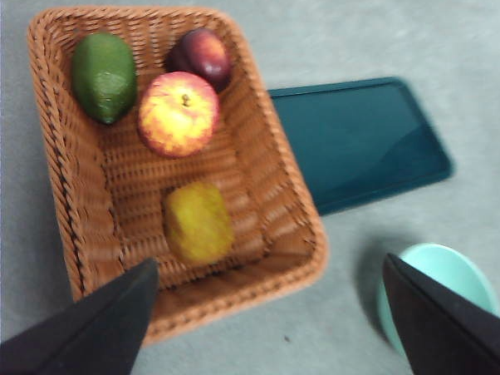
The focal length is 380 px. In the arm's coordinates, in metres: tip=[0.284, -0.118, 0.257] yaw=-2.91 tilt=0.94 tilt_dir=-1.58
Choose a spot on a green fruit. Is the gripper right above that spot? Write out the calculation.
Green fruit: pixel (104, 76)
Where the gripper would land: (189, 350)
Gap right in the picture ≈ -0.103 m
Gap up in the picture ≈ 0.201 m
Picture right, in the arm's axes = (cos(yaw), sin(yaw)) = (cos(-2.91), sin(-2.91)) = (-0.973, -0.230)
Picture up, in the arm's axes = (-sin(yaw), cos(yaw)) = (0.230, -0.973)
Move = gap right × picture right + gap up × picture up = -0.103 × (-0.973, -0.230) + 0.201 × (0.230, -0.973) = (0.146, -0.172) m
Target = tip + move = (0.284, -0.118) + (0.146, -0.172) = (0.430, -0.290) m
Distance to move = √(0.146² + (-0.172)²) = 0.226 m
Lined up (within 0.02 m)? 0.226 ≥ 0.02, so no
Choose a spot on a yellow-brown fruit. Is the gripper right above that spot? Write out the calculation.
Yellow-brown fruit: pixel (197, 222)
Where the gripper would land: (189, 350)
Gap right in the picture ≈ -0.012 m (measured in the arm's xy plane; from this camera angle, the point appears right of the landing spot)
Gap up in the picture ≈ 0.086 m
Picture right, in the arm's axes = (cos(yaw), sin(yaw)) = (cos(-2.91), sin(-2.91)) = (-0.973, -0.230)
Picture up, in the arm's axes = (-sin(yaw), cos(yaw)) = (0.230, -0.973)
Move = gap right × picture right + gap up × picture up = -0.012 × (-0.973, -0.230) + 0.086 × (0.230, -0.973) = (0.031, -0.081) m
Target = tip + move = (0.284, -0.118) + (0.031, -0.081) = (0.315, -0.199) m
Distance to move = √(0.031² + (-0.081)²) = 0.087 m
Lined up (within 0.02 m)? 0.087 ≥ 0.02, so no
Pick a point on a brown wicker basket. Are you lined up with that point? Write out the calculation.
Brown wicker basket: pixel (291, 194)
Where the gripper would land: (189, 350)
Gap right in the picture ≈ 0.072 m
Gap up in the picture ≈ 0.125 m
Picture right, in the arm's axes = (cos(yaw), sin(yaw)) = (cos(-2.91), sin(-2.91)) = (-0.973, -0.230)
Picture up, in the arm's axes = (-sin(yaw), cos(yaw)) = (0.230, -0.973)
Move = gap right × picture right + gap up × picture up = 0.072 × (-0.973, -0.230) + 0.125 × (0.230, -0.973) = (-0.041, -0.138) m
Target = tip + move = (0.284, -0.118) + (-0.041, -0.138) = (0.243, -0.256) m
Distance to move = √((-0.041)² + (-0.138)²) = 0.144 m
Lined up (within 0.02 m)? 0.144 ≥ 0.02, so no
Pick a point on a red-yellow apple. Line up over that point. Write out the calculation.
Red-yellow apple: pixel (178, 113)
Where the gripper would land: (189, 350)
Gap right in the picture ≈ -0.038 m
Gap up in the picture ≈ 0.168 m
Picture right, in the arm's axes = (cos(yaw), sin(yaw)) = (cos(-2.91), sin(-2.91)) = (-0.973, -0.230)
Picture up, in the arm's axes = (-sin(yaw), cos(yaw)) = (0.230, -0.973)
Move = gap right × picture right + gap up × picture up = -0.038 × (-0.973, -0.230) + 0.168 × (0.230, -0.973) = (0.076, -0.155) m
Target = tip + move = (0.284, -0.118) + (0.076, -0.155) = (0.360, -0.273) m
Distance to move = √(0.076² + (-0.155)²) = 0.173 m
Lined up already (within 0.02 m)? 0.173 ≥ 0.02, so no
